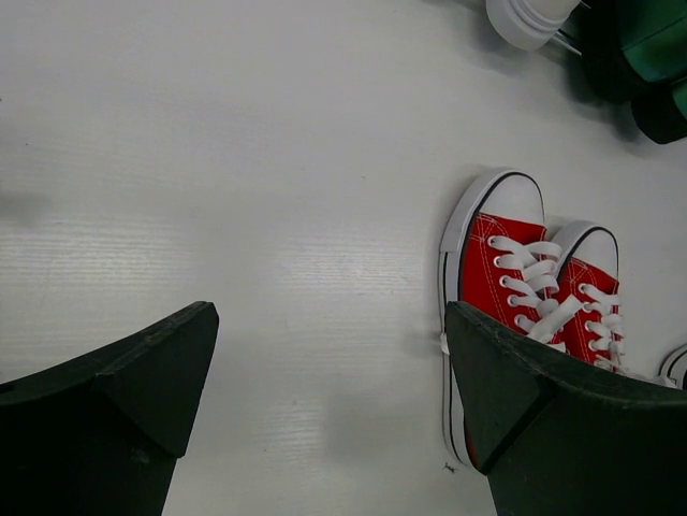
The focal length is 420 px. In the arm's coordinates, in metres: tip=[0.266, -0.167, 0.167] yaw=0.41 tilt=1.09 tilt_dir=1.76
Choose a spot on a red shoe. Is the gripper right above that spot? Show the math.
Red shoe: at (497, 263)
Where the gripper would land: (253, 320)
Offset right in the image ≈ 0.179 m
Offset up in the image ≈ 0.042 m
Image right, in the arm's axes = (cos(yaw), sin(yaw)) = (cos(0.41), sin(0.41)) = (0.917, 0.399)
Image up, in the arm's axes = (-sin(yaw), cos(yaw)) = (-0.399, 0.917)
Move = offset right × image right + offset up × image up = 0.179 × (0.917, 0.399) + 0.042 × (-0.399, 0.917) = (0.147, 0.110) m
New position = tip + move = (0.266, -0.167) + (0.147, 0.110) = (0.413, -0.057) m
Length of the move = √(0.147² + 0.110²) = 0.184 m
Lined up (within 0.02 m)? 0.184 ≥ 0.02, so no
